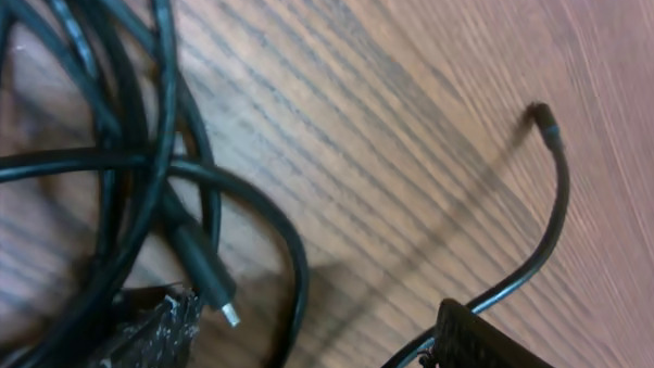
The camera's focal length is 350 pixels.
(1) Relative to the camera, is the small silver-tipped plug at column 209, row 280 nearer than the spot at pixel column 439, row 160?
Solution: Yes.
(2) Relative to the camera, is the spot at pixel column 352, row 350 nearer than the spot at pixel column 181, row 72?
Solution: No.
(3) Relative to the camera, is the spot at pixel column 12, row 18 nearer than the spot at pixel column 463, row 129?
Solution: Yes.
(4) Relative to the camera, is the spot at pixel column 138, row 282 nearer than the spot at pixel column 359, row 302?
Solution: Yes.
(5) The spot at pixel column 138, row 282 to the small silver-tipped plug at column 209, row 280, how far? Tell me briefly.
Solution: Approximately 1.9 cm.
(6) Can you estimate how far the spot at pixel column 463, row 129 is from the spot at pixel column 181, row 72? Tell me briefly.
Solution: Straight line: 12.0 cm.
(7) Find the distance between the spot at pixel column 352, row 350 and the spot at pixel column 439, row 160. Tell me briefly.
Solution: ~8.6 cm
